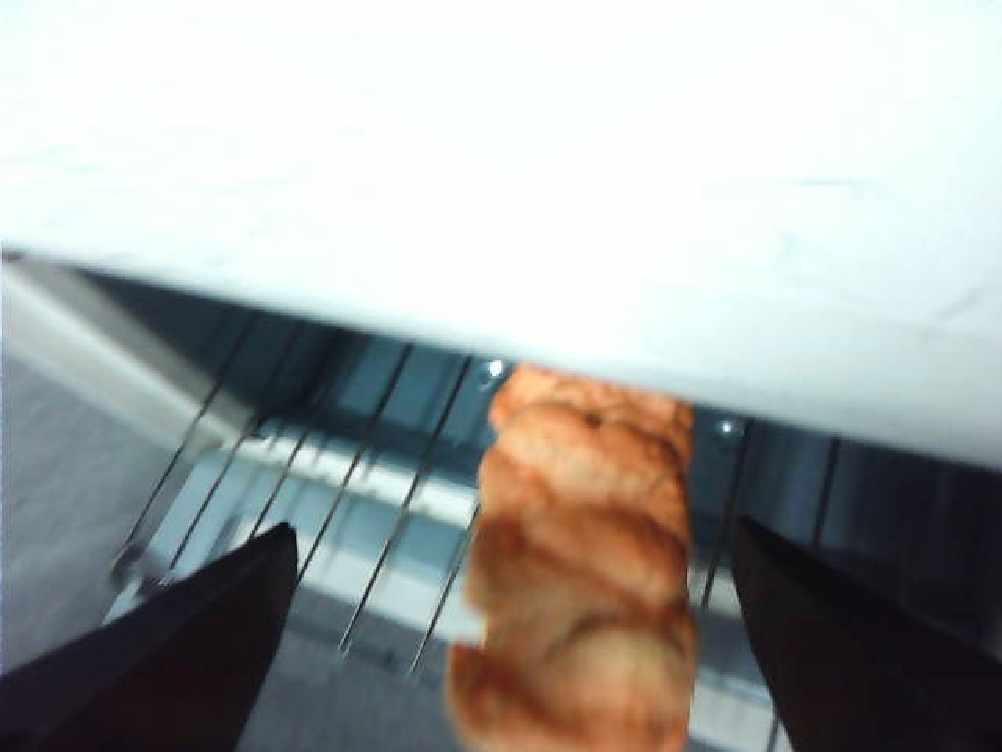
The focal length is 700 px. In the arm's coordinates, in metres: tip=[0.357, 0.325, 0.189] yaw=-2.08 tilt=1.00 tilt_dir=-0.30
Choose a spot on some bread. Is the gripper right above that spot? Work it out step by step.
Bread: at (581, 578)
Spot straight below the gripper: (561, 595)
Error right in the picture: about 0.005 m
Error up in the picture: about 0.004 m
Picture right, in the arm's axes = (cos(yaw), sin(yaw)) = (cos(-2.08), sin(-2.08)) = (-0.487, -0.873)
Picture up, in the arm's axes = (-sin(yaw), cos(yaw)) = (0.873, -0.487)
Move = error right * picture right + error up * picture up = 0.005 * (-0.487, -0.873) + 0.004 * (0.873, -0.487) = (0.001, -0.006) m
New position = tip + move = (0.357, 0.325) + (0.001, -0.006) = (0.358, 0.319) m
Distance to move = sqrt(0.001^2 + (-0.006)^2) = 0.006 m
Lined up (within 0.02 m)? 0.006 < 0.02, so yes
